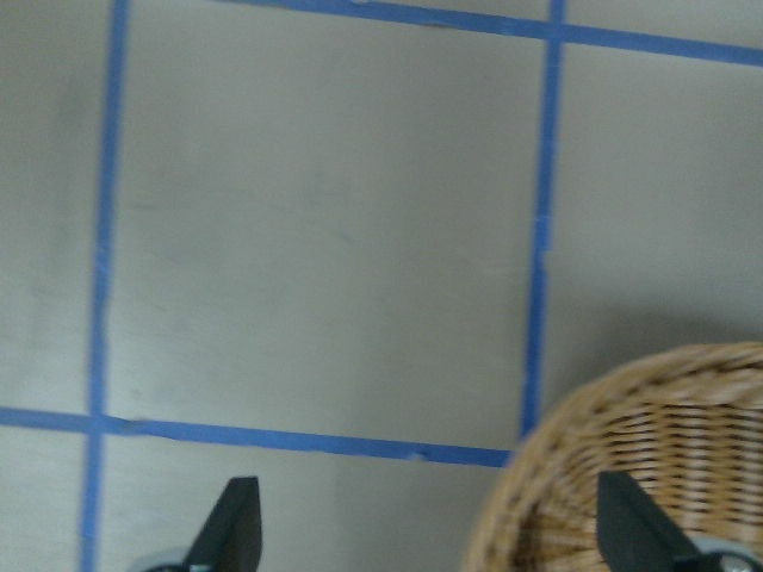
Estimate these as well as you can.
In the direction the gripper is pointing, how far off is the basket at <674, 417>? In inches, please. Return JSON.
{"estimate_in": 5.3}

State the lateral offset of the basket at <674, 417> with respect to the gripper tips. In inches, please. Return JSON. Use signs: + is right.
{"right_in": 5.6}

